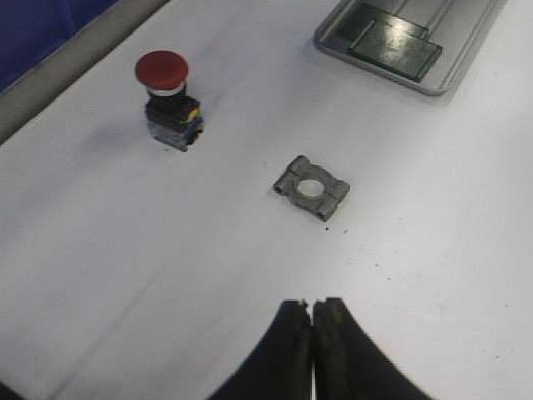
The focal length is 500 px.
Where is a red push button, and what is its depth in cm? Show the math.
Pixel: (161, 69)
Endpoints: (135, 70), (188, 70)
Size in pixels = 188 - 135 = 53 px
Physical size ≈ 3.7 cm
Depth = focal length × physical size / size in pixels = 500 × 3.7 / 53 = 34.9 cm
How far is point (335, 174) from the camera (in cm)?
42.3
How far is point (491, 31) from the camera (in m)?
0.534
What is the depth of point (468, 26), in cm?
53.2
